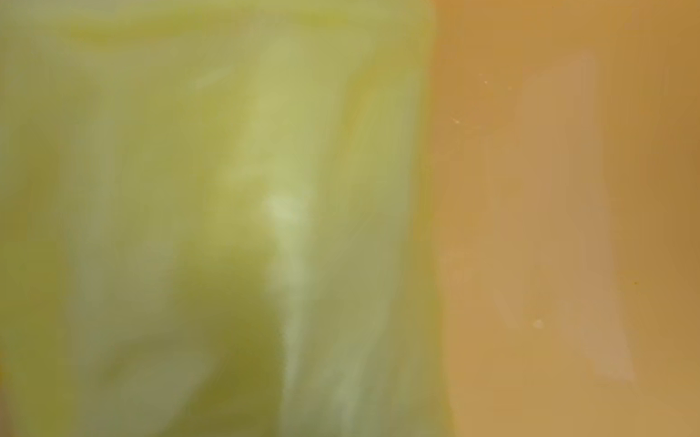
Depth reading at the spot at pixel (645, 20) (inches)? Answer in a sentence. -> The distance between the lens and the spot at pixel (645, 20) is 7.4 in.
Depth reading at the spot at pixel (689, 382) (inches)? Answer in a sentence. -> The distance between the lens and the spot at pixel (689, 382) is 7.7 in.
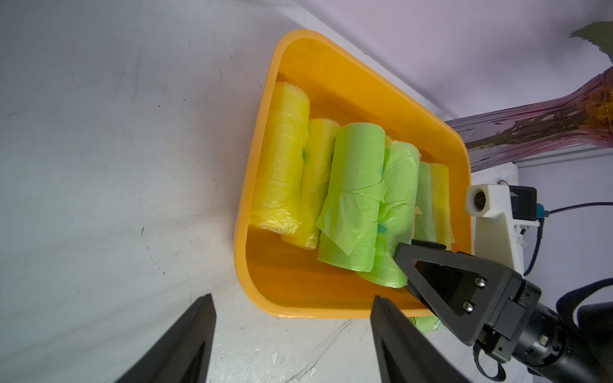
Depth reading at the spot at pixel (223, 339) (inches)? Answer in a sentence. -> The distance between the lens and the spot at pixel (223, 339) is 8.0 in.
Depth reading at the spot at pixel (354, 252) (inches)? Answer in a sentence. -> The distance between the lens and the spot at pixel (354, 252) is 7.0 in.
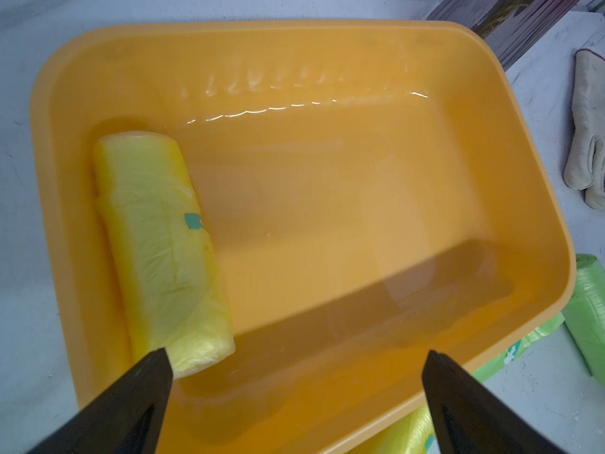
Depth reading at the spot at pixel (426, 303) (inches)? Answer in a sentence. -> The distance between the lens and the spot at pixel (426, 303) is 9.4 in.
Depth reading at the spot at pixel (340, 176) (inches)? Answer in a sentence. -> The distance between the lens and the spot at pixel (340, 176) is 9.5 in.
